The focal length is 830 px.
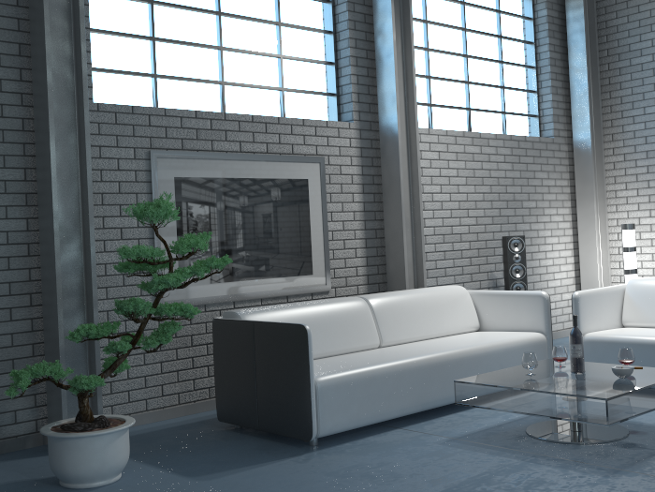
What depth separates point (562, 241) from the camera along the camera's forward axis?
331 inches

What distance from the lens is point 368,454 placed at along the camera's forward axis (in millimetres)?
4206

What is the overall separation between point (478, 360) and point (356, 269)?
1.53m

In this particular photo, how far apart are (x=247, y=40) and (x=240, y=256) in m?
1.62

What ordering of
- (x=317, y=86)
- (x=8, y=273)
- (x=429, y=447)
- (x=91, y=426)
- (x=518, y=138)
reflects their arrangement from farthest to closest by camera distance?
(x=518, y=138) > (x=317, y=86) > (x=8, y=273) > (x=429, y=447) > (x=91, y=426)

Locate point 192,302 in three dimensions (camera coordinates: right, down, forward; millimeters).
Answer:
(-887, 367, 5439)

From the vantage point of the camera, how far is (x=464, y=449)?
423cm

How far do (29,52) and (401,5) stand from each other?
3.06 metres

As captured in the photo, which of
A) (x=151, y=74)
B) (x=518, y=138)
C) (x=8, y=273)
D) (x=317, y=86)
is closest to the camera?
(x=8, y=273)

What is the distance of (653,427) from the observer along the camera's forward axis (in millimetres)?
4486

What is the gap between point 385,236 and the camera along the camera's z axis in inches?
258

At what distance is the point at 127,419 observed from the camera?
405 centimetres

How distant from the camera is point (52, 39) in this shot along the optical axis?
464 centimetres

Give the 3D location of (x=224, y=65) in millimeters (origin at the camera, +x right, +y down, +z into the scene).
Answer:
(-743, -1297, 5923)

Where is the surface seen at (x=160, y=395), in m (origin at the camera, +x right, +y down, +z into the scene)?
(-1.06, 0.95, 5.29)

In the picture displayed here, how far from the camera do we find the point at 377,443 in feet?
14.5

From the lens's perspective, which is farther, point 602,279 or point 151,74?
point 602,279

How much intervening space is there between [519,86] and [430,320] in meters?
3.51

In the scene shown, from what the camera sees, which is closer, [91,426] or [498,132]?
[91,426]

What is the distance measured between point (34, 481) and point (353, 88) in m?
3.80

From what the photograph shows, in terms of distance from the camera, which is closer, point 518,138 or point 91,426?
point 91,426

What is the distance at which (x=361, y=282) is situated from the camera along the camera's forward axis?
21.3 ft

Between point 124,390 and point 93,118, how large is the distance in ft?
5.50
